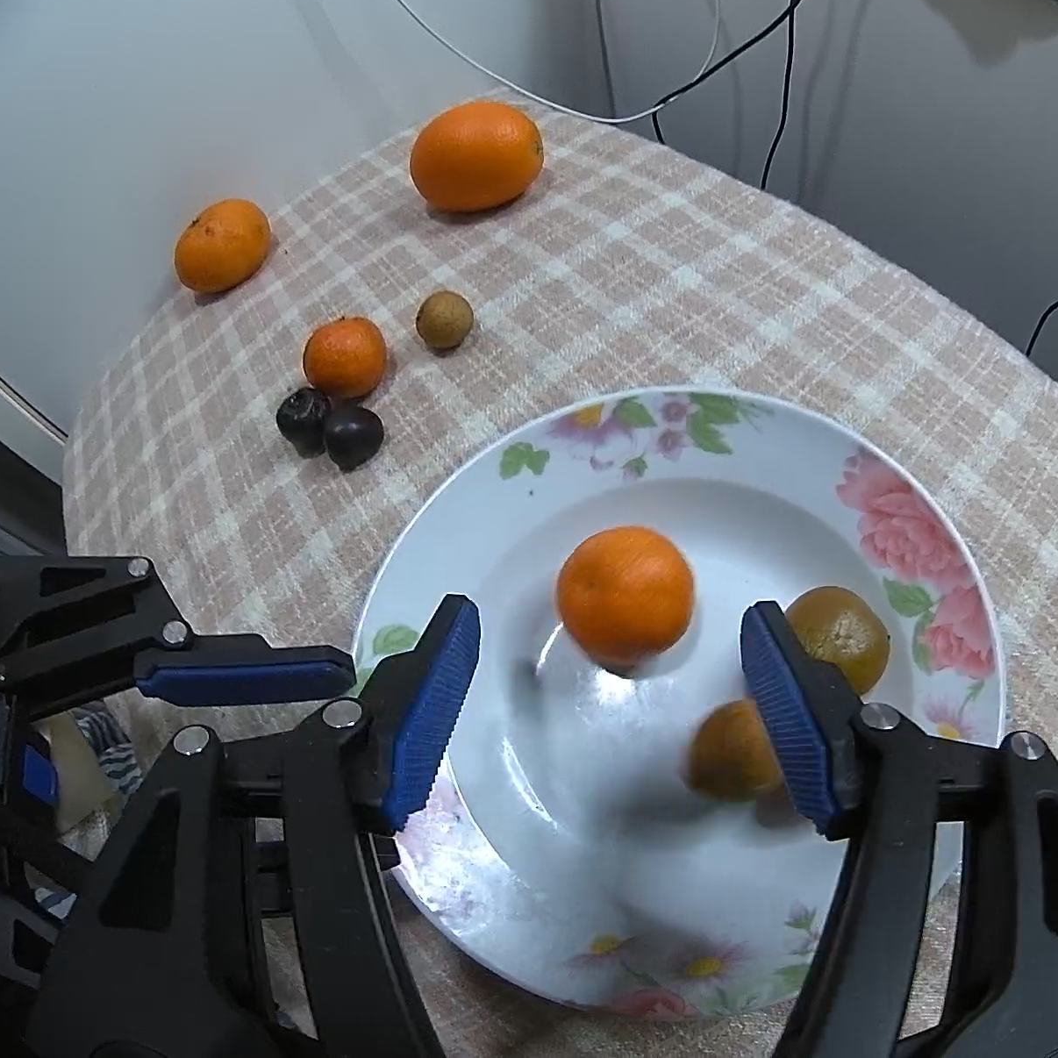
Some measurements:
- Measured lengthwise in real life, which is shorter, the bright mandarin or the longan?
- The longan
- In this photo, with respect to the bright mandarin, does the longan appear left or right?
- Left
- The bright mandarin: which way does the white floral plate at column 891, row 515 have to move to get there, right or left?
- Left
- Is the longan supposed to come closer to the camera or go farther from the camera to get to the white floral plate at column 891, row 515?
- Closer
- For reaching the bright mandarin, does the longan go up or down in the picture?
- Down
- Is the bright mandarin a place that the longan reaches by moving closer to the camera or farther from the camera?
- Closer
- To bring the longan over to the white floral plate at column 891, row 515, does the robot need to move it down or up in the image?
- Down
